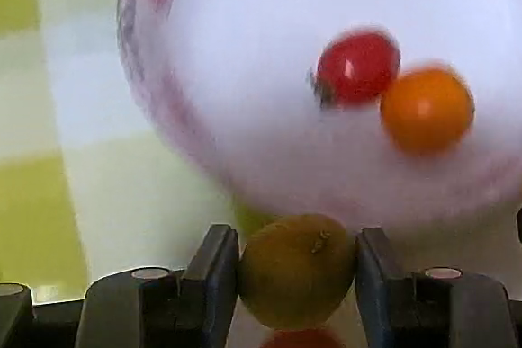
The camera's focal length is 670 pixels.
### In the camera's image, would moving the orange tomato near (426, 108) straight to the right head it toward the small brownish-green fruit near (295, 266)?
no

### Suppose I rotate this shot 90° clockwise to make it portrait. Will the small brownish-green fruit near (295, 266) sit lower or higher in the frame than the orange tomato near (426, 108)?
higher

### To focus on the orange tomato near (426, 108) instead of the small brownish-green fruit near (295, 266), should a photographer set the lens nearer or farther?
farther

